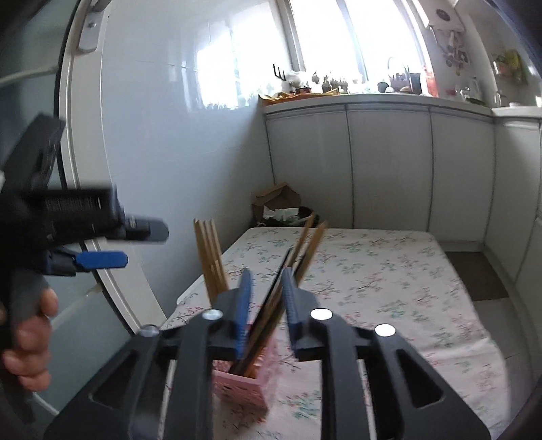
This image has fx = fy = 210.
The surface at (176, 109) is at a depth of 48.2cm.
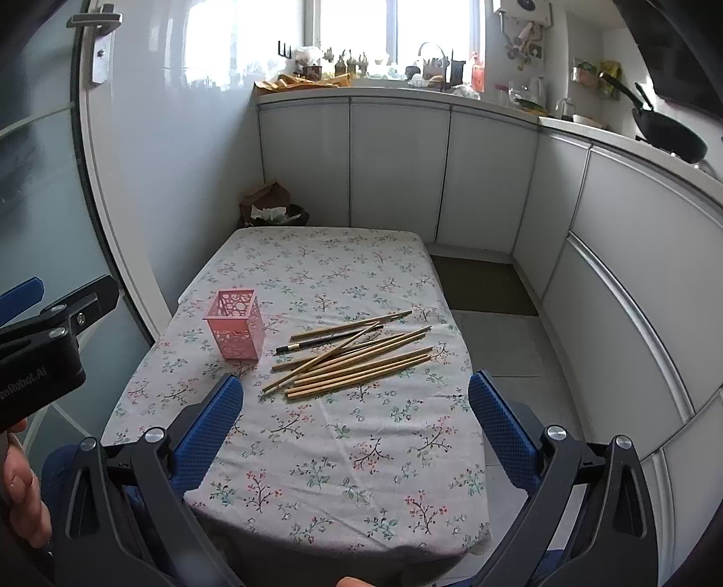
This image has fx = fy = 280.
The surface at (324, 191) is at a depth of 115.9cm.
